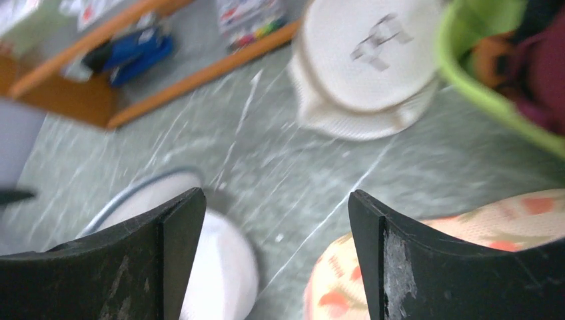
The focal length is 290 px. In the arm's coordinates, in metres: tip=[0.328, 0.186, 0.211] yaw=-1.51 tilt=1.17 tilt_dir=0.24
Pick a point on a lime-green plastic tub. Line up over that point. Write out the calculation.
Lime-green plastic tub: at (477, 19)
Going straight down, the gripper lands at: (352, 218)
Gap right in the picture ≈ 0.140 m
Gap up in the picture ≈ 0.179 m
Picture right, in the arm's axes = (cos(yaw), sin(yaw)) = (cos(-1.51), sin(-1.51)) = (0.061, -0.998)
Picture up, in the arm's axes = (-sin(yaw), cos(yaw)) = (0.998, 0.061)
Move = gap right × picture right + gap up × picture up = 0.140 × (0.061, -0.998) + 0.179 × (0.998, 0.061) = (0.187, -0.129) m
Target = tip + move = (0.328, 0.186) + (0.187, -0.129) = (0.515, 0.057) m
Distance to move = √(0.187² + (-0.129)²) = 0.227 m
Lined up before the move (within 0.02 m)? 0.227 ≥ 0.02, so no
